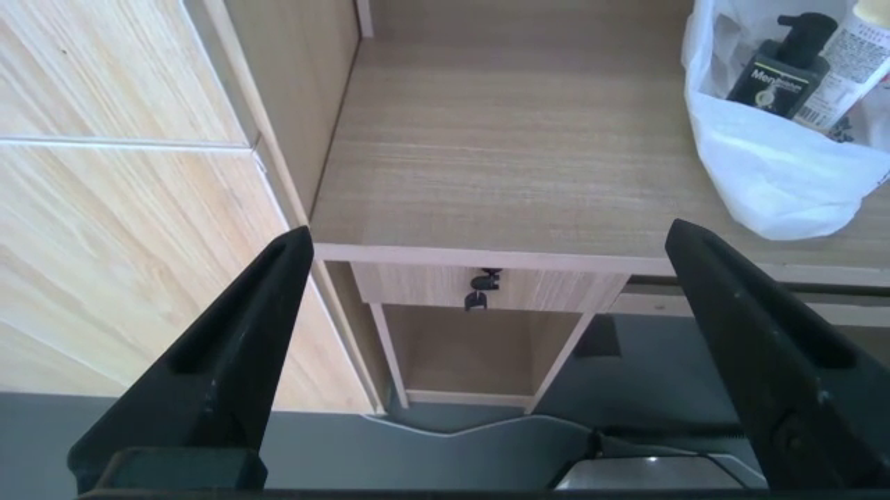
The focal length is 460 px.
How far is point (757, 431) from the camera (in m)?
0.09
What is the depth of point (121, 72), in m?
0.27
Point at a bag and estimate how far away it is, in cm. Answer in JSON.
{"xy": [796, 178], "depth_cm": 38.3}
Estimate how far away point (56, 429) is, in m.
1.05
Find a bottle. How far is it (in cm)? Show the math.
Location: (786, 70)
Edges: (761, 46), (818, 84)
Size in pixels = √((818 − 761)² + (84 − 46)²) = 69 px
Actual size ≈ 5.9 cm
Distance from the camera = focal length × actual size ÷ size in pixels = 460 × 5.9 ÷ 69 = 39.3 cm
